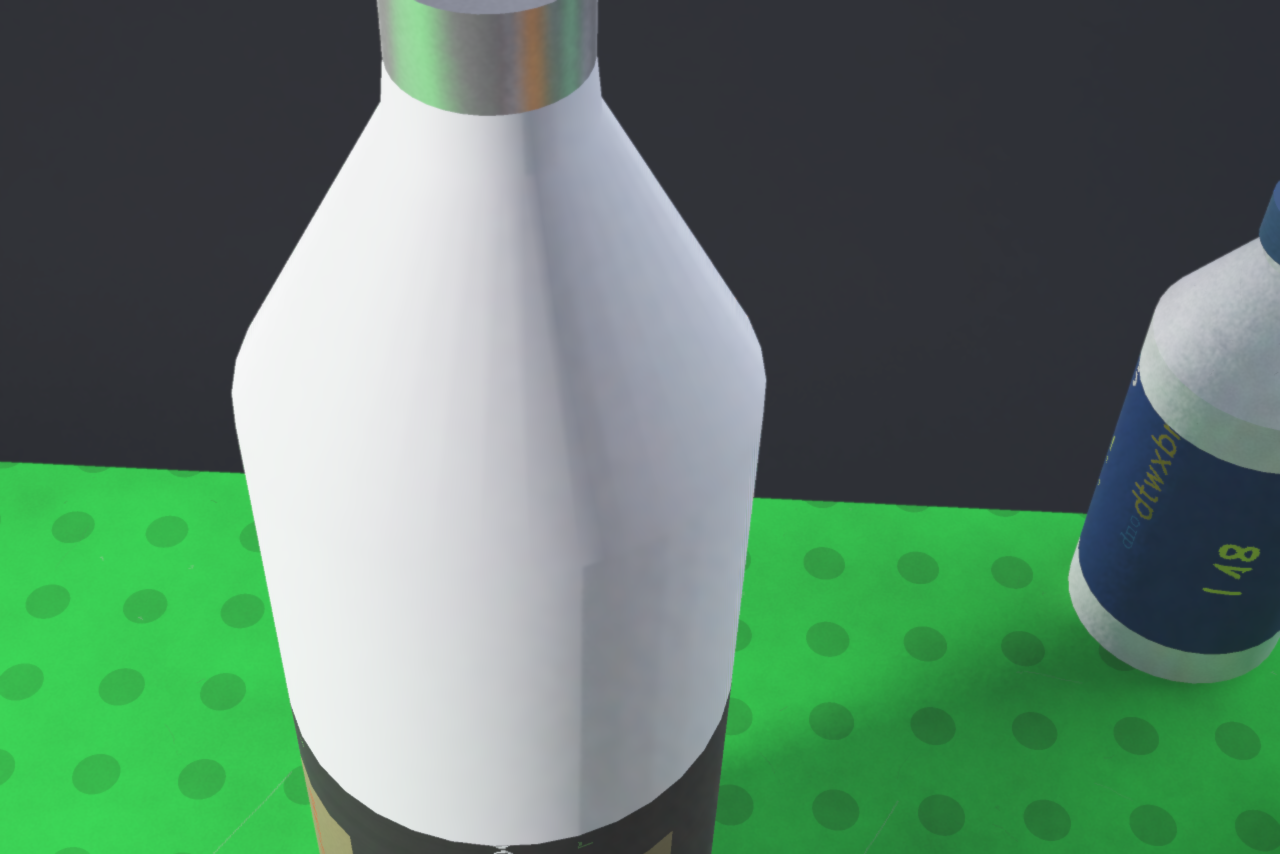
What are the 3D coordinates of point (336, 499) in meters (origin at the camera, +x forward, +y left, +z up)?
(0.262, 0.046, -0.011)

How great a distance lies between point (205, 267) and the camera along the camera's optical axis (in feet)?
5.618

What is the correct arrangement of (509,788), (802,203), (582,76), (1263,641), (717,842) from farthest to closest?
1. (802,203)
2. (1263,641)
3. (717,842)
4. (509,788)
5. (582,76)

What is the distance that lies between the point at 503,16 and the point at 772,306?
1.484 metres

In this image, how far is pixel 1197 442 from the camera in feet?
1.548

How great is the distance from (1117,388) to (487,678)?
4.719ft

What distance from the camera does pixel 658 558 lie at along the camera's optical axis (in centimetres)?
27.1

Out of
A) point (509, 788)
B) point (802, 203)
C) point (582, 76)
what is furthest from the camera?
point (802, 203)

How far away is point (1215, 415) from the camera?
0.462m

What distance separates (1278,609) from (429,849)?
0.301 m

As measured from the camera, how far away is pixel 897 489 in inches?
60.61

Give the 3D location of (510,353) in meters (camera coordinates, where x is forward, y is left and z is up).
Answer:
(0.249, 0.018, 0.010)

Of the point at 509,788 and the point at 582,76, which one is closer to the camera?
the point at 582,76

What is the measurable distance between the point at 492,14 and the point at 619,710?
12.4 cm

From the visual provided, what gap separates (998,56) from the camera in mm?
2005

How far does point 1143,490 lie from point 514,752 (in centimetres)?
26.4

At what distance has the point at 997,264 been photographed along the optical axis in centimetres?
175.3

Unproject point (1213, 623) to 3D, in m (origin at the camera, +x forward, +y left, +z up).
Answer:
(0.514, -0.169, -0.058)

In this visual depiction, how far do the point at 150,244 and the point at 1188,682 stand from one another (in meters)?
1.389

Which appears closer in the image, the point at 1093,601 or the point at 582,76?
the point at 582,76

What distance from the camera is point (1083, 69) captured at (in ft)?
6.535

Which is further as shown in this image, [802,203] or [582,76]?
[802,203]

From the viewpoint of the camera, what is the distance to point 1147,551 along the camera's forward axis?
50.8 centimetres
